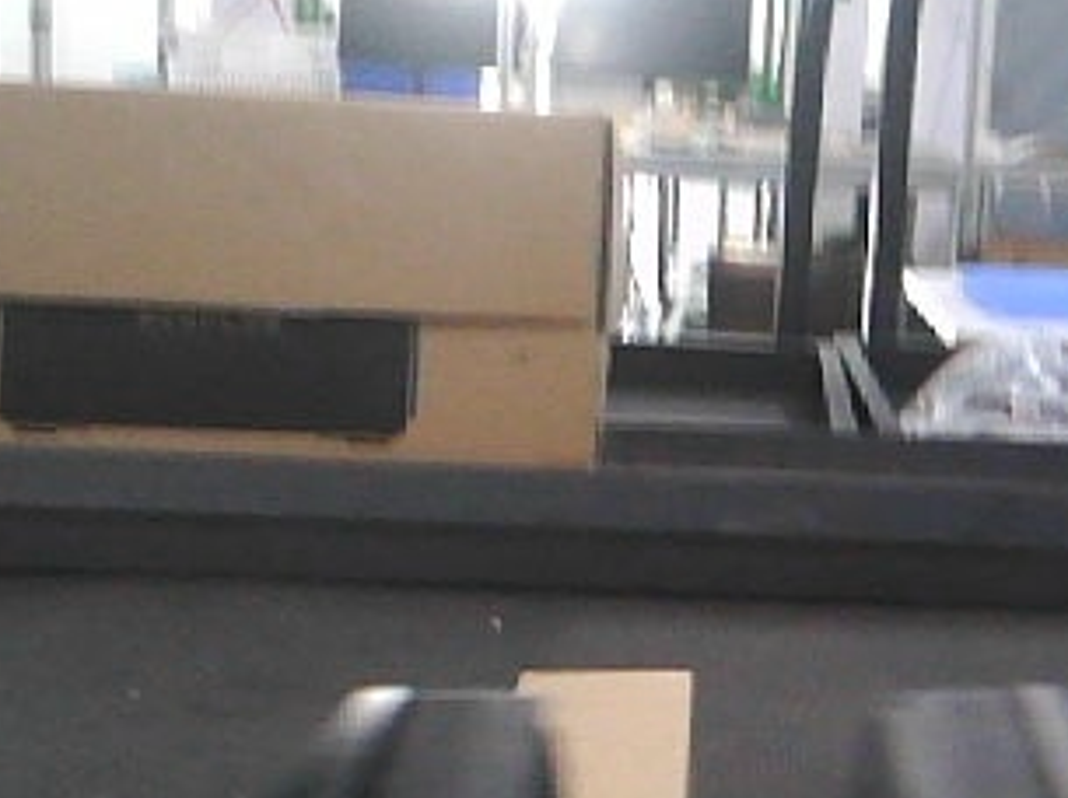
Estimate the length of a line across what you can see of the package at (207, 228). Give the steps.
True size ≈ 21.4 cm
Edge pixels: (198, 448), (214, 95)
Apparent size = √((214 − 198)² + (448 − 95)²) = 353 px
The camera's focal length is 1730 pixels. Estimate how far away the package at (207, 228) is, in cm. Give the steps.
Distance = focal length × true size / apparent size = 1730 × 21.4 / 353 = 104.9 cm
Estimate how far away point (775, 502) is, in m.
1.045
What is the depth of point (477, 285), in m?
1.046
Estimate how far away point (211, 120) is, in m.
1.025
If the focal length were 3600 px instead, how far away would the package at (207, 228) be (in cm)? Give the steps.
Distance = focal length × true size / apparent size = 3600 × 21.4 / 353 = 218.2 cm
